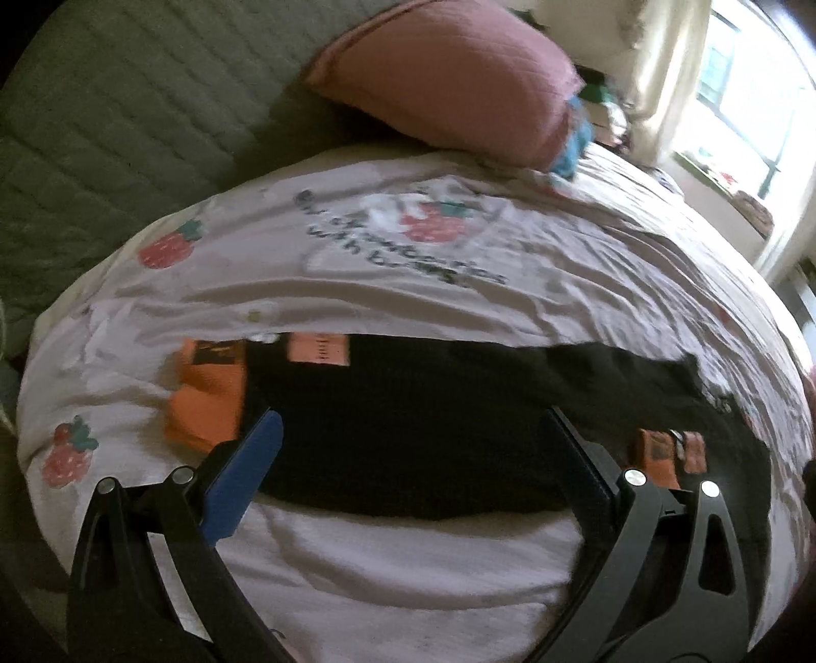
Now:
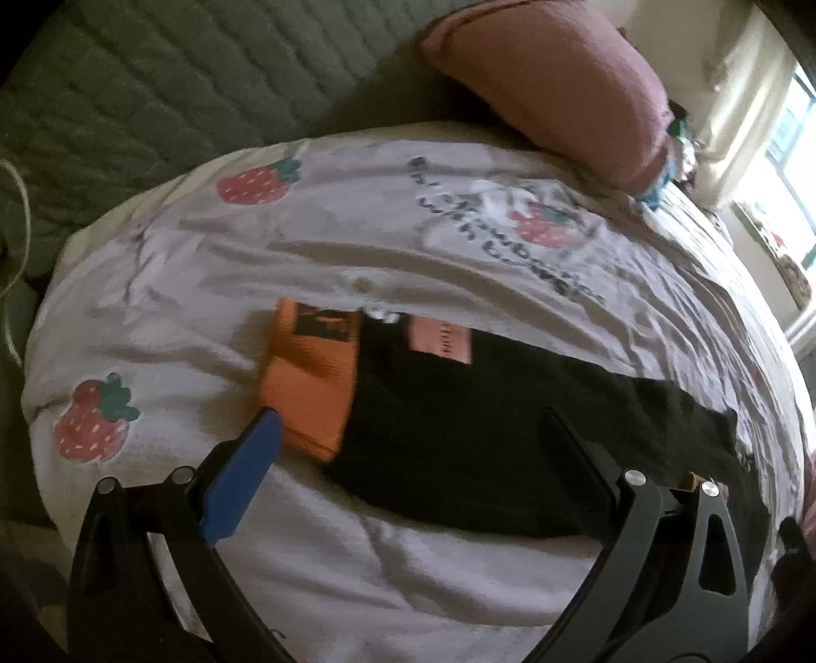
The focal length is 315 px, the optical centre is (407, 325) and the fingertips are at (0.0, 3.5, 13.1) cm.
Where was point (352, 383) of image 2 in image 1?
[241, 396]
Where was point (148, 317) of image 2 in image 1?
[97, 371]
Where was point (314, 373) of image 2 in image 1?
[211, 392]
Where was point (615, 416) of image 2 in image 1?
[518, 388]
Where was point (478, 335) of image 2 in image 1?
[356, 339]
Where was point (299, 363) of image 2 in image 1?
[200, 386]
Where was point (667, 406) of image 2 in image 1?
[594, 367]
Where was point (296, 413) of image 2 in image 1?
[198, 425]
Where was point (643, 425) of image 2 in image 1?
[558, 391]
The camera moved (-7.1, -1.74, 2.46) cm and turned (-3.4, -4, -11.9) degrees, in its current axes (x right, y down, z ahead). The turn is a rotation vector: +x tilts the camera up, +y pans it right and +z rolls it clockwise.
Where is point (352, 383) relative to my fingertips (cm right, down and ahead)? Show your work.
Match in image 1: (241, 396)
Lens distortion: too large to triangulate
Depth ≈ 16.2 cm
Right of the camera = (x − centre x) × depth / focal length = (352 − 407) × 16.2 / 315 = -2.8 cm
Down from the camera = (y − centre y) × depth / focal length = (383 − 325) × 16.2 / 315 = 3.0 cm
Offset = (right, down, depth) − fingertips = (-2.8, 3.0, 16.2) − (0.0, 3.5, 13.1) = (-2.8, -0.5, 3.1) cm
Between the fingers? no
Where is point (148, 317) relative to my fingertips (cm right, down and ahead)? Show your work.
Match in image 1: (97, 371)
Lens distortion: too large to triangulate
Depth ≈ 14.1 cm
Right of the camera ≈ -15.5 cm
Down from the camera ≈ -0.4 cm
Offset = (right, down, depth) − fingertips = (-15.5, -0.4, 14.1) − (0.0, 3.5, 13.1) = (-15.5, -3.9, 1.0) cm
Between the fingers? no
